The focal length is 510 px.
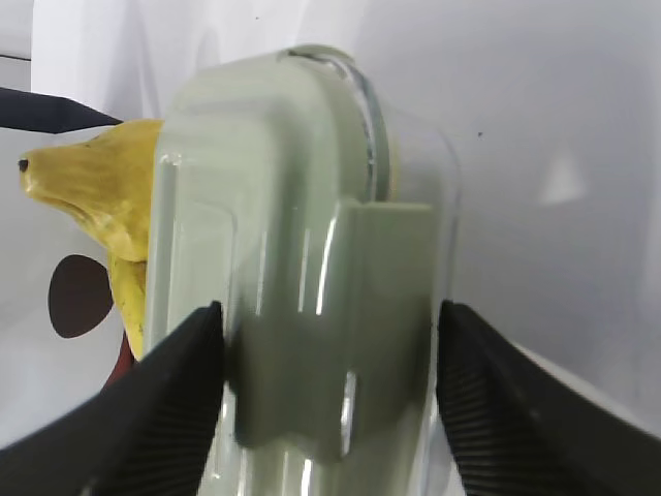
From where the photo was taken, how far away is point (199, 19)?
0.298m

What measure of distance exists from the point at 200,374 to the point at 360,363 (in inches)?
1.26

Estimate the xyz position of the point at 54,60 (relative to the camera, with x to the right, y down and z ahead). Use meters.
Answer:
(-0.362, -0.219, 0.664)

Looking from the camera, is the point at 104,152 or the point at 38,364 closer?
the point at 104,152

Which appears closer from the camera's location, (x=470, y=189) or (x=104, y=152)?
(x=470, y=189)

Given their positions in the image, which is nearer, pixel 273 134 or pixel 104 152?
pixel 273 134

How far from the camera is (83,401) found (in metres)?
0.347

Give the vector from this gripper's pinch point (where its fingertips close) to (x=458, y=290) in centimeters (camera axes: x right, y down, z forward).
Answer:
(3.8, -0.7, 2.8)

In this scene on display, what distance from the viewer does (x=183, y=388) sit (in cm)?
8.9

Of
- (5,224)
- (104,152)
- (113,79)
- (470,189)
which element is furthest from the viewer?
(113,79)

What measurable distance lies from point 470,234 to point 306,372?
0.220 ft

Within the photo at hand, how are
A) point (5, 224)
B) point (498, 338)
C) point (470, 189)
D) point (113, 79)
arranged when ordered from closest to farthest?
point (498, 338), point (470, 189), point (5, 224), point (113, 79)

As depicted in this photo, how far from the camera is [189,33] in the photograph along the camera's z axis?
0.310 meters

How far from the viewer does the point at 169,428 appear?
8.2cm

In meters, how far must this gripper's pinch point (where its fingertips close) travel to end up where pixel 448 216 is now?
0.055

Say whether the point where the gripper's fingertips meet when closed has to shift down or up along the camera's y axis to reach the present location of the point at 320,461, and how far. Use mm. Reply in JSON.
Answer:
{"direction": "down", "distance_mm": 23}

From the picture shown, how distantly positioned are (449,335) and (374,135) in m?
0.045

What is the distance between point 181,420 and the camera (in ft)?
0.290

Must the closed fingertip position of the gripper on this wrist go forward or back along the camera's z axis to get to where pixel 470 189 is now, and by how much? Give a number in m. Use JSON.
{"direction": "forward", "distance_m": 0.026}

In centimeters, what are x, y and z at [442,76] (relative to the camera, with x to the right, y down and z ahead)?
(3.4, -4.7, 15.6)

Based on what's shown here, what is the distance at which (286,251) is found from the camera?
10.9cm

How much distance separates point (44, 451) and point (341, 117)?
76mm

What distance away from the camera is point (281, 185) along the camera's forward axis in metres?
0.108

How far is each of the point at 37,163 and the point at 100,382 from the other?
0.193 metres

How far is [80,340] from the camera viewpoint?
0.340m

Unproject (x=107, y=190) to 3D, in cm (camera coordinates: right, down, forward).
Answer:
(-10.5, -1.8, 23.7)

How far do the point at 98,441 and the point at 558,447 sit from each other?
5.9 centimetres
